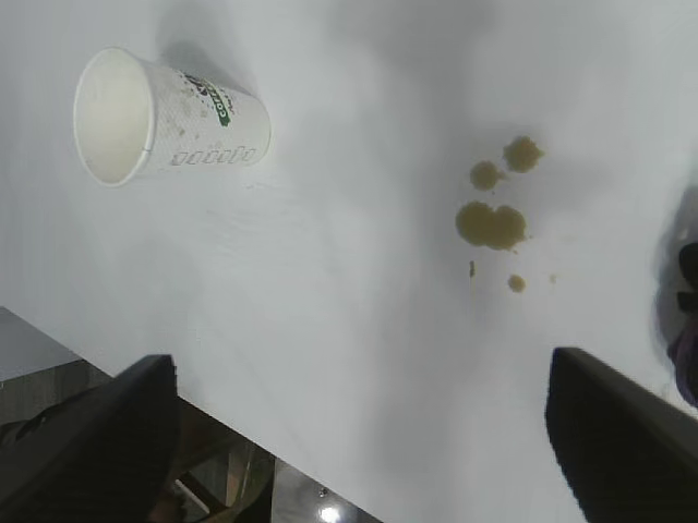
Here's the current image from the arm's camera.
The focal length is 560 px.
Locate the stain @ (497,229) in 3D relative to the camera. Output x, y, z in cm, where the axes are x right, y up, z backward.
8.5, 1.2, -32.7
What are the coordinates, in cm, of the cup in a camera-centered frame with axes x right, y up, z backward?
-12.6, 7.0, -32.8
